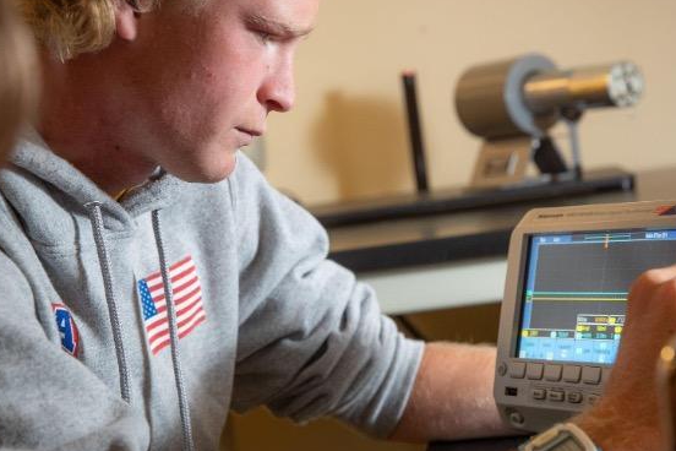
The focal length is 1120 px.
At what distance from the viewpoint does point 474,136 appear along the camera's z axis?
237 cm

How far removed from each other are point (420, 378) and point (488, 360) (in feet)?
0.30

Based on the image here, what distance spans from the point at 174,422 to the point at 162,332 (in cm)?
11

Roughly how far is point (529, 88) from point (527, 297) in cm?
106

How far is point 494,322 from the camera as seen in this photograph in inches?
84.2

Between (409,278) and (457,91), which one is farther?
(457,91)

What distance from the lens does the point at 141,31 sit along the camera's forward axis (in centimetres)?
126

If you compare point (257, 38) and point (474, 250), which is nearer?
point (257, 38)

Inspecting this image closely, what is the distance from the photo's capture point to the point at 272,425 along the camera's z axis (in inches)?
88.3

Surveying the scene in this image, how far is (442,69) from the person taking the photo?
2551 mm

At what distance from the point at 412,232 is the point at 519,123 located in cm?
48

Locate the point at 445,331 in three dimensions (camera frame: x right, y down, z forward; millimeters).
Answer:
(214, 211, 2225)

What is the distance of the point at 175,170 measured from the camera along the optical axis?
1265 mm

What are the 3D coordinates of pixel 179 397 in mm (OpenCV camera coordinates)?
(-183, 199, 1302)

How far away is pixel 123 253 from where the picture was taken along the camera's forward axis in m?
1.25

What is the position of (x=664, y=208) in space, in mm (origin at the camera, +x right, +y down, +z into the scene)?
(308, -16, 1047)

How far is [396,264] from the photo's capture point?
1661 mm

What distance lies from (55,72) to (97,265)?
237 millimetres

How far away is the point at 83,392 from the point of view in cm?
101

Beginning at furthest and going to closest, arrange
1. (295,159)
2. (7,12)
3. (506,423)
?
(295,159)
(506,423)
(7,12)

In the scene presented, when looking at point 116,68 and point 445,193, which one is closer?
point 116,68

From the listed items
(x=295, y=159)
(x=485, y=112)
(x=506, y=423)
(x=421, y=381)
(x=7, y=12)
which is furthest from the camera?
(x=295, y=159)

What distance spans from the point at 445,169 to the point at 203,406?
4.32 feet
